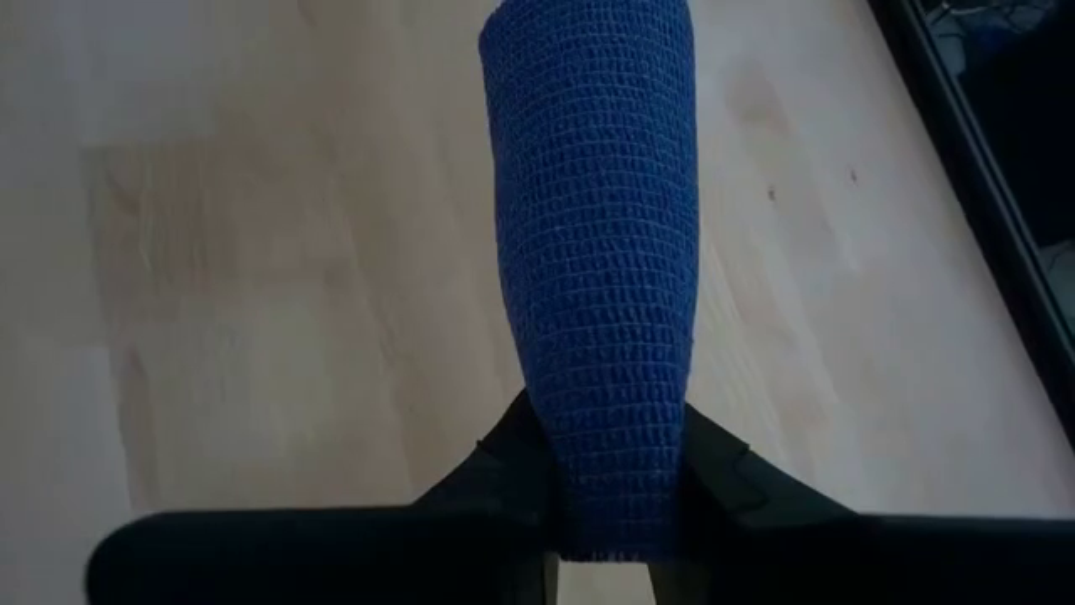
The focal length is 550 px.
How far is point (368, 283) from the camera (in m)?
0.218
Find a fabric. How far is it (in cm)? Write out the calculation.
Position in the image: (588, 59)
Edges: (500, 283), (695, 276)
Span in pixels = sqrt((695 - 500)**2 + (283 - 276)**2) = 195 px
Real span ~ 3.0 cm
Depth = focal length * real span / span in pixels = 550 * 3.0 / 195 = 8.5 cm
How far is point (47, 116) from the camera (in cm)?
19.5
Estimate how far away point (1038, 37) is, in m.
1.464
